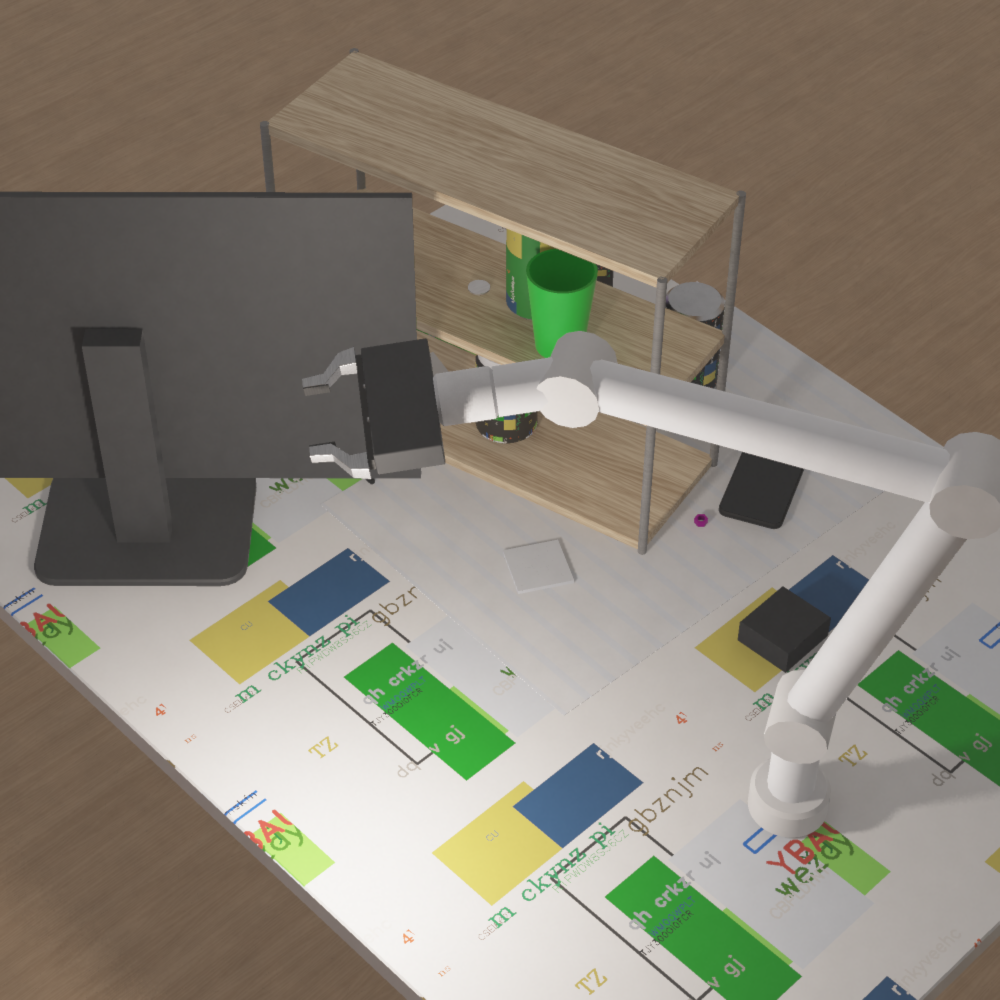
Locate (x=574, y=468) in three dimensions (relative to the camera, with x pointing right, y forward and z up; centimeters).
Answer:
(8.0, 227.9, 3.4)

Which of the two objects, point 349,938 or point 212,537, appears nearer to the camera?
point 349,938

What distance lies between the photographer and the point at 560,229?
6.569ft

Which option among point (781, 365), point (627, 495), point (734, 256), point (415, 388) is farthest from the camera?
point (781, 365)

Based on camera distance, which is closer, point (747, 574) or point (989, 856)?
point (989, 856)

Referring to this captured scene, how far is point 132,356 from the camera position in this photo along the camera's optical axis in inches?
79.52

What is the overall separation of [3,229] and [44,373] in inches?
6.99

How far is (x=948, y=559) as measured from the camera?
1677 millimetres

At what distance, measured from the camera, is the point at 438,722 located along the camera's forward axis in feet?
6.716

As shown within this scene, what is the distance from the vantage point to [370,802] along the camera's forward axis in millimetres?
1979

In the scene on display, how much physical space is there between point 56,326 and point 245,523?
0.315 metres

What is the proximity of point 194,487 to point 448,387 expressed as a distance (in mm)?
558

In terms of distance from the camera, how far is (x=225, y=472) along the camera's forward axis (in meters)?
2.167

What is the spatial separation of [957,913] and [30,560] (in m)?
0.997

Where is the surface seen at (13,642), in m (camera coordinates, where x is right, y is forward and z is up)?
(-0.686, 2.979, -0.201)

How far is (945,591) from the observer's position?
217.0cm

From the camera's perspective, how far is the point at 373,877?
6.299 ft
